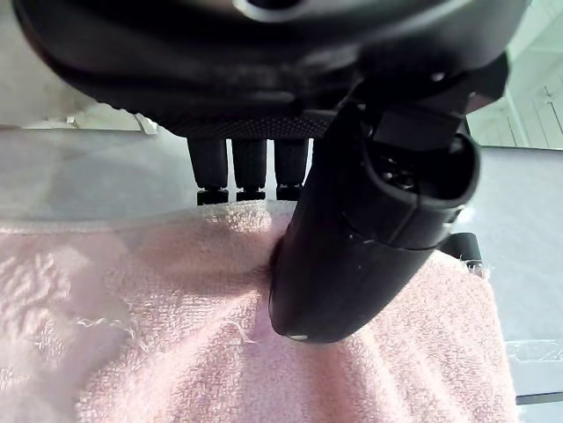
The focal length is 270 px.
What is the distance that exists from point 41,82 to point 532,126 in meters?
0.38

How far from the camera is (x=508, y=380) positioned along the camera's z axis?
113mm

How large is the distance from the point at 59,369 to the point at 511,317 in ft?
0.91

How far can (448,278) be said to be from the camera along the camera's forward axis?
5.00 inches

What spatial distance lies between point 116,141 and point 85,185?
4.3 cm

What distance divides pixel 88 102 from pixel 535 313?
0.36 m

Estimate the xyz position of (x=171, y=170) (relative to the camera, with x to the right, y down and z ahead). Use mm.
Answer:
(-101, -43, 221)

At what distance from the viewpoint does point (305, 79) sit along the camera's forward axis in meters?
0.05

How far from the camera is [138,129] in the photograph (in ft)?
0.74

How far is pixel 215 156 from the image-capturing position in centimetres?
11.3

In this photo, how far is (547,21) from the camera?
201 mm

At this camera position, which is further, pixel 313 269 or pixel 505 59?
pixel 313 269

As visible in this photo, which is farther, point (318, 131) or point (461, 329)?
point (461, 329)

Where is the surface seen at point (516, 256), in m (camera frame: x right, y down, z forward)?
(0.181, 0.028, 0.218)

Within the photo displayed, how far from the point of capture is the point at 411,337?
0.374 feet

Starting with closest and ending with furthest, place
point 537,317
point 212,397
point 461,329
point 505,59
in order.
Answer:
point 505,59 → point 212,397 → point 461,329 → point 537,317

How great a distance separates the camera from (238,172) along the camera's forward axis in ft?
0.38

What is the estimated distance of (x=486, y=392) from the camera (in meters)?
0.11

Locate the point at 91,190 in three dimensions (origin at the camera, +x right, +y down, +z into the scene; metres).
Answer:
(-0.159, -0.025, 0.209)

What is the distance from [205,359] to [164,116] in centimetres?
8.0

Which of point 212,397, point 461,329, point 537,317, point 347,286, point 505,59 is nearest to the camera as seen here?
point 505,59

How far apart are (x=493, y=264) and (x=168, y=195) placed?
0.27 meters

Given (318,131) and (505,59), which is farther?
(318,131)
